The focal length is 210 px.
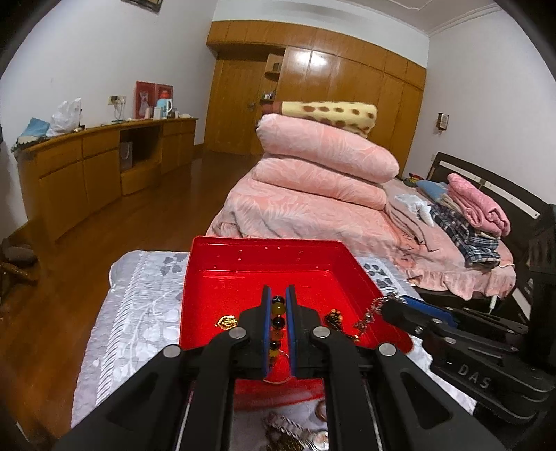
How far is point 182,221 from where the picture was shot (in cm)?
138.3

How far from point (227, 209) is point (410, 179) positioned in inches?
91.38

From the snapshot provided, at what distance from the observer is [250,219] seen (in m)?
0.737

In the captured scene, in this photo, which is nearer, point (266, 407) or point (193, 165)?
point (266, 407)

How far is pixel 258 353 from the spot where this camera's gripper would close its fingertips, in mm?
60

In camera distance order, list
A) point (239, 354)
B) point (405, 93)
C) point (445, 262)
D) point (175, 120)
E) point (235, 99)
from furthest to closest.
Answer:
point (235, 99), point (405, 93), point (175, 120), point (445, 262), point (239, 354)

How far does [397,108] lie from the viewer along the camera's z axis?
2.515m

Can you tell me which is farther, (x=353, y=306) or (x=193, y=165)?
(x=193, y=165)

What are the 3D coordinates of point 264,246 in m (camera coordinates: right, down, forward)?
(-0.021, 0.016, 0.333)

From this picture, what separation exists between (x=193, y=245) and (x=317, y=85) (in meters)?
3.256

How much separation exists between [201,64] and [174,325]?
3.773 meters

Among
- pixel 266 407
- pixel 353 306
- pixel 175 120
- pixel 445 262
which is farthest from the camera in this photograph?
pixel 175 120

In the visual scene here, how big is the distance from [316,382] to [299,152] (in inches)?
32.06

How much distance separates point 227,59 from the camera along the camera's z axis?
8.982 feet

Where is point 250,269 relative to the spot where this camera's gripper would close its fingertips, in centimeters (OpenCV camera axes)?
(-4.6, 2.0, 21.8)

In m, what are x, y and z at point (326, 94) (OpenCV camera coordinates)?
(0.707, -2.107, 2.589)

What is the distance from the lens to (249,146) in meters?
3.517

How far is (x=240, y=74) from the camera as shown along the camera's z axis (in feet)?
9.439

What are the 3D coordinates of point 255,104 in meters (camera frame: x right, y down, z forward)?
(-0.393, -2.260, 3.126)

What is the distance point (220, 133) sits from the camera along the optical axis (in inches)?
135.54

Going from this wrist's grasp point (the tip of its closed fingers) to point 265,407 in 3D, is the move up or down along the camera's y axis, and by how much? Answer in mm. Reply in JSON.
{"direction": "down", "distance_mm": 140}

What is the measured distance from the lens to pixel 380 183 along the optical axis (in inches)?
37.52

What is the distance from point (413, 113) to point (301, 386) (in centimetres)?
381.9

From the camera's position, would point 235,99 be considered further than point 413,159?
Yes

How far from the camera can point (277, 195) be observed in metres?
0.830

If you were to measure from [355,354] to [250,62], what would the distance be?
13.417ft

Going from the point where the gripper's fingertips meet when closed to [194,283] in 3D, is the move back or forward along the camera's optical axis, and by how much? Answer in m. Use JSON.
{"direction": "forward", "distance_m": 0.138}
